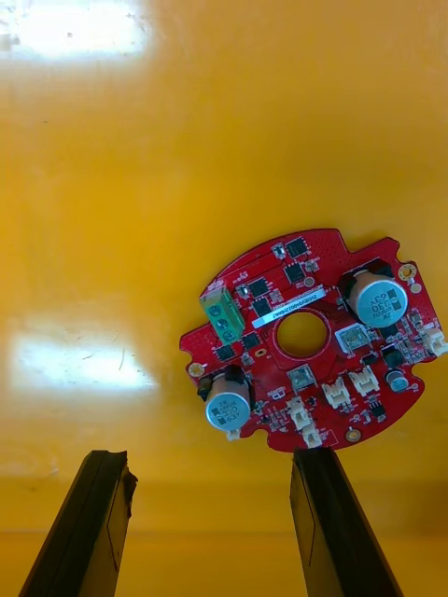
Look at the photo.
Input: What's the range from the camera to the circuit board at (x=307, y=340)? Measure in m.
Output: 0.142 m
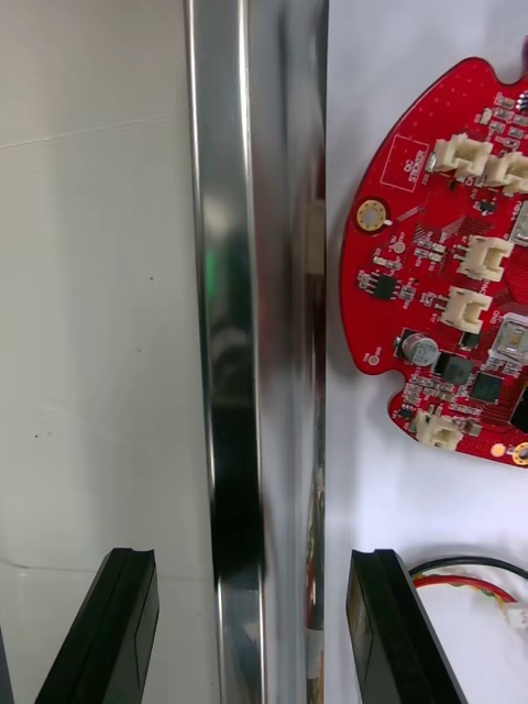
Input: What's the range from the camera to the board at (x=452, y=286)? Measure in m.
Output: 0.092 m
